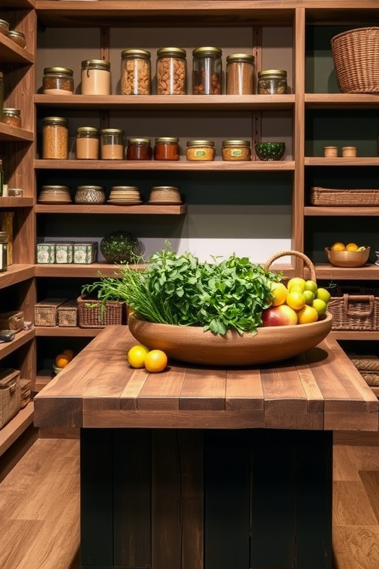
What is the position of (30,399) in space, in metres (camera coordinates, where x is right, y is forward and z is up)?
(-0.83, 3.78, -0.60)

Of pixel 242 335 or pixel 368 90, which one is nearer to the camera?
pixel 242 335

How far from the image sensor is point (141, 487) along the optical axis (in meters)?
1.88

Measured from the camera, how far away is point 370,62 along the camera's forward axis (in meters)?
3.41

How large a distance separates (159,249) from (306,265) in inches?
33.0

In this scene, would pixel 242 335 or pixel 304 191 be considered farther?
pixel 304 191

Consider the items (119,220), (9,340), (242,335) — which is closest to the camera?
(242,335)

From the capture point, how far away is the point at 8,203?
3.27 meters

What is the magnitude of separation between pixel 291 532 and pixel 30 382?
2.15 m

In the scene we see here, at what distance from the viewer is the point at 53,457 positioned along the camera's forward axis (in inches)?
141

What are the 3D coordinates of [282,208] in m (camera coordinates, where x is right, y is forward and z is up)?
(0.51, 3.92, 0.42)

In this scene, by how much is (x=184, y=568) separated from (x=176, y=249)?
2276 millimetres

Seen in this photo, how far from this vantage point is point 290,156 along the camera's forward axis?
3882 millimetres

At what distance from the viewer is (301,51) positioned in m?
3.56

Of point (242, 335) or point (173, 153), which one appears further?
point (173, 153)

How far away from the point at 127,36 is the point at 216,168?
97cm

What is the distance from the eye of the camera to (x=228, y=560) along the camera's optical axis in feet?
6.23

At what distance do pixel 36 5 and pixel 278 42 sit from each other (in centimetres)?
129

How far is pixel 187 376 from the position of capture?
1837mm

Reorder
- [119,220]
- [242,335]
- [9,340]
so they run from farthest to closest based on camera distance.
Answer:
[119,220] → [9,340] → [242,335]

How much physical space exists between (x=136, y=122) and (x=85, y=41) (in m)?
0.54

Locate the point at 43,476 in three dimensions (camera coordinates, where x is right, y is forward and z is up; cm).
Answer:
(-66, 332, -87)

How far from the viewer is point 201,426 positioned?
1652 millimetres
